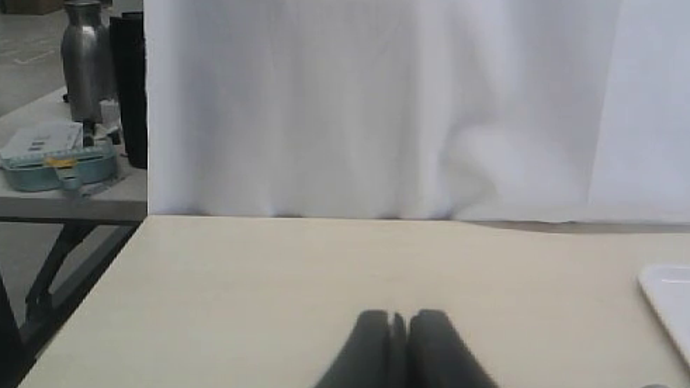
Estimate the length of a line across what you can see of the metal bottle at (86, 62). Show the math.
Real size ≈ 18.3 cm
Opposite edges: (82, 1), (91, 123)
Size in pixels = √((91 − 82)² + (123 − 1)²) = 122 px
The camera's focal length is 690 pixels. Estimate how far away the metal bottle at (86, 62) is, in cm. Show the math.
Distance = focal length × real size / size in pixels = 690 × 18.3 / 122 = 103.5 cm
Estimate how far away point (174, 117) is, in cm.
68.5
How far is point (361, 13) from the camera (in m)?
0.633
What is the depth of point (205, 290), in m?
0.595
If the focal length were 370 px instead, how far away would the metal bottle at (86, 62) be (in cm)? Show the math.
Distance = focal length × real size / size in pixels = 370 × 18.3 / 122 = 55.5 cm
